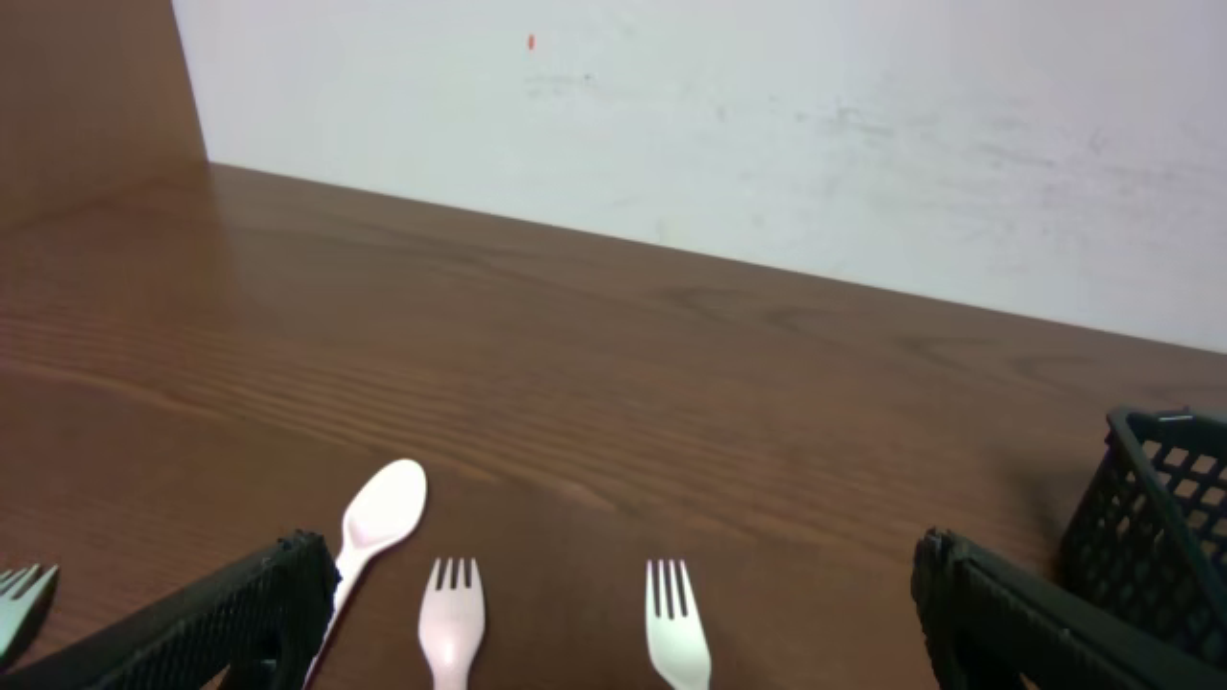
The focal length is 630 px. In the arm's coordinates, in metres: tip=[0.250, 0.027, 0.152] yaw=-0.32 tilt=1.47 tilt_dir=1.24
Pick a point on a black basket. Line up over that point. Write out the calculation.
Black basket: at (1143, 545)
Going straight down, the gripper lands: below the image
Offset right in the image ≈ 0.237 m
Offset up in the image ≈ 0.114 m
Image right, in the arm's axes = (cos(yaw), sin(yaw)) = (cos(-0.32), sin(-0.32)) = (0.949, -0.315)
Image up, in the arm's axes = (-sin(yaw), cos(yaw)) = (0.315, 0.949)
Move = offset right * image right + offset up * image up = 0.237 * (0.949, -0.315) + 0.114 * (0.315, 0.949) = (0.261, 0.034) m
New position = tip + move = (0.250, 0.027) + (0.261, 0.034) = (0.511, 0.061) m
Distance to move = sqrt(0.261^2 + 0.034^2) = 0.263 m
Already lined up (within 0.02 m)? 0.263 >= 0.02, so no
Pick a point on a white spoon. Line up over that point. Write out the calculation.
White spoon: at (380, 518)
Going straight down, the gripper lands: below the image
Offset right in the image ≈ -0.091 m
Offset up in the image ≈ 0.142 m
Image right, in the arm's axes = (cos(yaw), sin(yaw)) = (cos(-0.32), sin(-0.32)) = (0.949, -0.315)
Image up, in the arm's axes = (-sin(yaw), cos(yaw)) = (0.315, 0.949)
Move = offset right * image right + offset up * image up = -0.091 * (0.949, -0.315) + 0.142 * (0.315, 0.949) = (-0.042, 0.163) m
New position = tip + move = (0.250, 0.027) + (-0.042, 0.163) = (0.208, 0.190) m
Distance to move = sqrt((-0.042)^2 + 0.163^2) = 0.168 m
Already lined up (within 0.02 m)? 0.168 >= 0.02, so no
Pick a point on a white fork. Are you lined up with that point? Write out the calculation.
White fork: at (679, 652)
Going straight down, the gripper lands: below the image
Offset right in the image ≈ 0.047 m
Offset up in the image ≈ 0.087 m
Image right, in the arm's axes = (cos(yaw), sin(yaw)) = (cos(-0.32), sin(-0.32)) = (0.949, -0.315)
Image up, in the arm's axes = (-sin(yaw), cos(yaw)) = (0.315, 0.949)
Move = offset right * image right + offset up * image up = 0.047 * (0.949, -0.315) + 0.087 * (0.315, 0.949) = (0.072, 0.068) m
New position = tip + move = (0.250, 0.027) + (0.072, 0.068) = (0.322, 0.095) m
Distance to move = sqrt(0.072^2 + 0.068^2) = 0.099 m
Lined up (within 0.02 m)? 0.099 >= 0.02, so no
